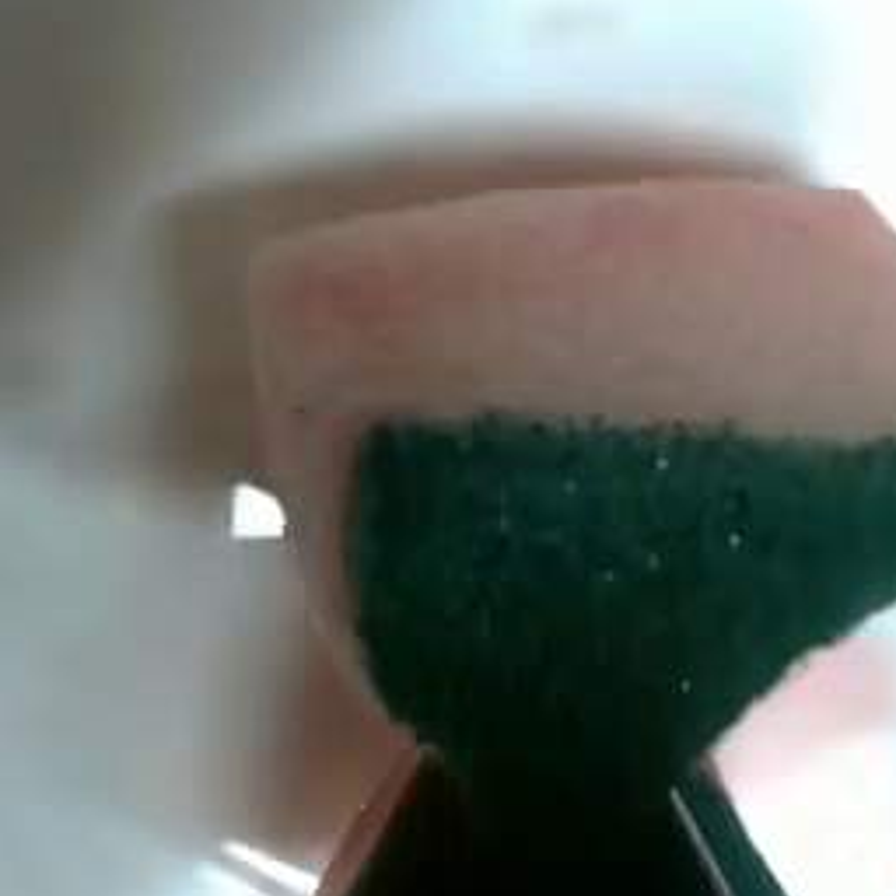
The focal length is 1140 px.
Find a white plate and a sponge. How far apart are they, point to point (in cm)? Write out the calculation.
White plate: at (103, 5), depth ~ 8.0 cm
Sponge: at (649, 421), depth ~ 7.9 cm
Offset across the image ~ 4.9 cm
Depth offset = 8.0 - 7.9 = 0.1 cm
Total distance = sqrt(offset across the image**2 + depth offset**2) = sqrt(4.9**2 + 0.1**2) = 4.9 cm
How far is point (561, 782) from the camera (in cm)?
7.6
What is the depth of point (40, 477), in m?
0.098
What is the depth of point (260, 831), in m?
0.119
